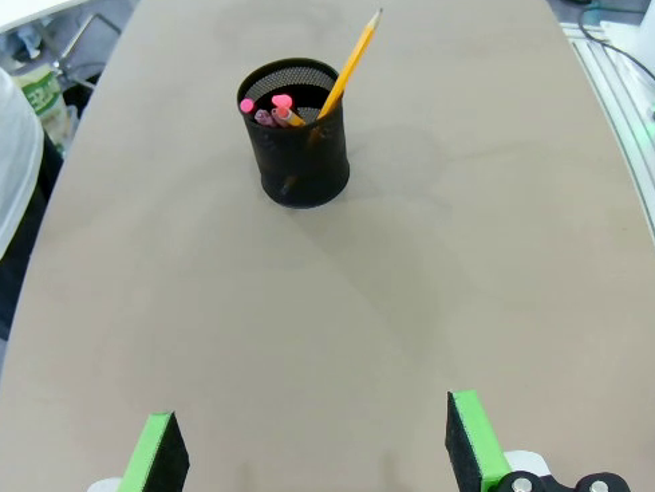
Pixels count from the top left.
What's the camera depth reading for the surface at <275, 34>? 22.3 inches
Which of the two, the surface at <509, 487> or the yellow pencil near <348, 65>, is further from the camera? the yellow pencil near <348, 65>
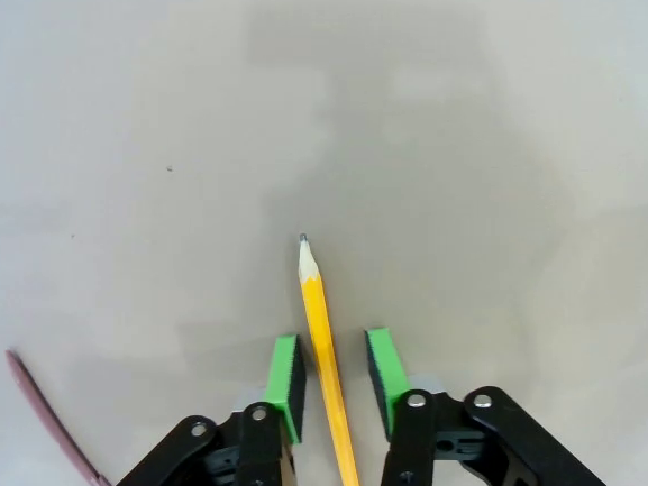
What's the camera depth reading for the yellow pencil near <319, 315>? 5.8 inches
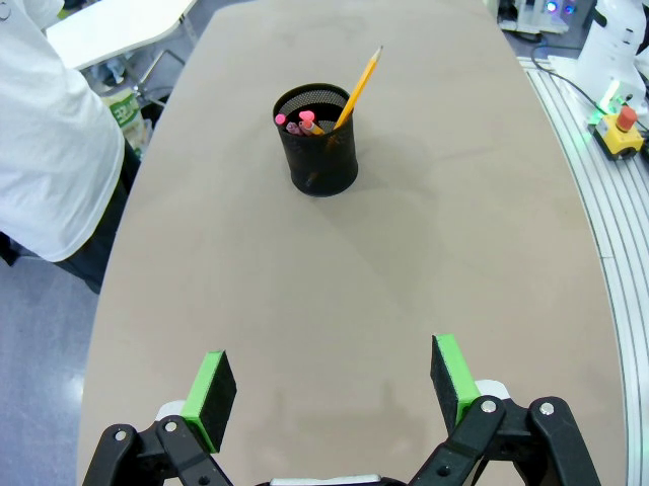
What's the camera depth reading for the surface at <221, 421>? 4.9 inches
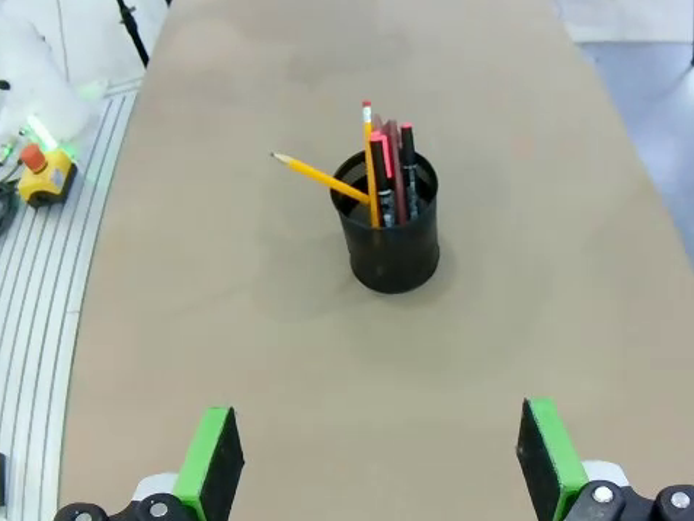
What's the camera depth reading for the surface at <492, 53>? 24.3 inches
